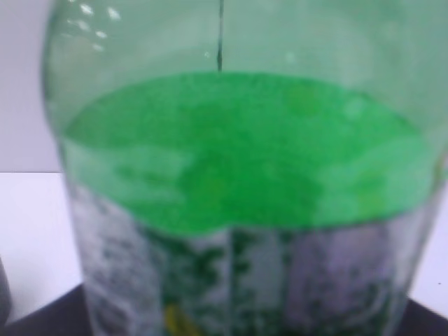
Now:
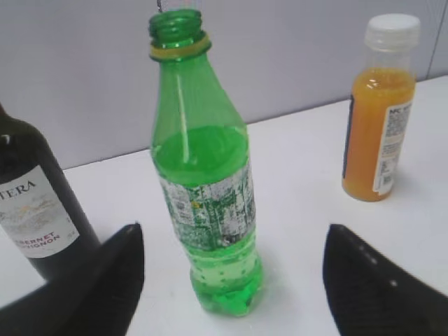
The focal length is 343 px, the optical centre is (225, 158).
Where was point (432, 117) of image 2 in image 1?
out of view
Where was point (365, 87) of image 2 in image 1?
out of view
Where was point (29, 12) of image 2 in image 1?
out of view
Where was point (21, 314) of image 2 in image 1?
on the gripper
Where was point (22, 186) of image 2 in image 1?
out of view
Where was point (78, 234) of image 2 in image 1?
out of view
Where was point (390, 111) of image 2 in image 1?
out of view
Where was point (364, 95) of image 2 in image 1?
out of view
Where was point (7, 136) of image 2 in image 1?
out of view
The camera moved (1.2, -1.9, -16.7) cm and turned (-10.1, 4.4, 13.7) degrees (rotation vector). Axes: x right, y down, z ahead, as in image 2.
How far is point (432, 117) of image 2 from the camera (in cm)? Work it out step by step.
In image 1: out of view, so can't triangulate
Depth ≈ 51.8 cm
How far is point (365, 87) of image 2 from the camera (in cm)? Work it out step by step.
In image 1: out of view, so can't triangulate
Depth ≈ 31.2 cm
